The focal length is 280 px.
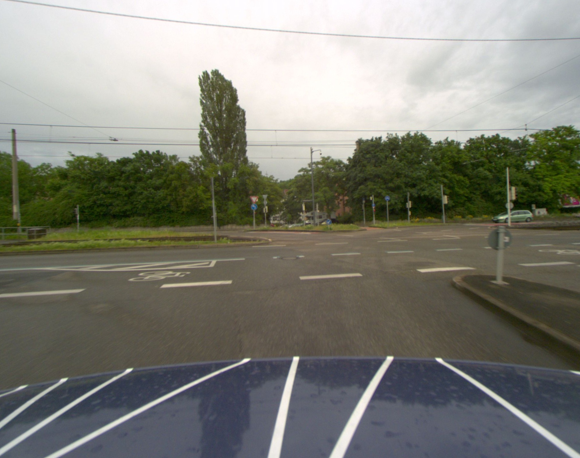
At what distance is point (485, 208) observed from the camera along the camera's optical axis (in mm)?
41009

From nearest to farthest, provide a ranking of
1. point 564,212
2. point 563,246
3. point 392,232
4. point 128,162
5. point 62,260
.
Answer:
point 62,260 → point 563,246 → point 392,232 → point 128,162 → point 564,212

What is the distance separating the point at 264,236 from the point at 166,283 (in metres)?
13.6

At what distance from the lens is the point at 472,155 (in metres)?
41.7

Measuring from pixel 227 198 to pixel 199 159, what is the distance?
6502mm

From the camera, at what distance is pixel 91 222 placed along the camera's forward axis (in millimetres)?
36031

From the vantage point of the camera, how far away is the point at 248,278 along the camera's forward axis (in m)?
7.17

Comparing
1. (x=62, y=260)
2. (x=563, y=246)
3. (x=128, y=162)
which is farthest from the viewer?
(x=128, y=162)

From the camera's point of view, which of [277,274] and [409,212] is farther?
[409,212]

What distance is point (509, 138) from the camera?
42.1m

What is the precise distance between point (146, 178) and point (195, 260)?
2944 cm

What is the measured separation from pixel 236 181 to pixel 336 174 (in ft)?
51.7

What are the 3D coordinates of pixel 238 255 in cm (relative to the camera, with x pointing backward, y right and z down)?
(-1078, -197, 101)

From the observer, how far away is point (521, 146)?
42.5 metres

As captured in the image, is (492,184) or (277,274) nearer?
(277,274)

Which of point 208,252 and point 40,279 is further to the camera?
point 208,252

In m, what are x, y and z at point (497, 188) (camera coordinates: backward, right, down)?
(-40.26, 30.89, -6.04)

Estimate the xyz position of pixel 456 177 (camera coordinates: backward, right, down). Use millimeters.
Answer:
(-38399, 23586, -7233)

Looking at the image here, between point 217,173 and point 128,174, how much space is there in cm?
1089

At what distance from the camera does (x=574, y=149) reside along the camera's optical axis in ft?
130

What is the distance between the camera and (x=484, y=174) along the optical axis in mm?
39690

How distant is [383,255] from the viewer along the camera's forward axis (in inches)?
402

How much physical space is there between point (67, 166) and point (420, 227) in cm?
4284
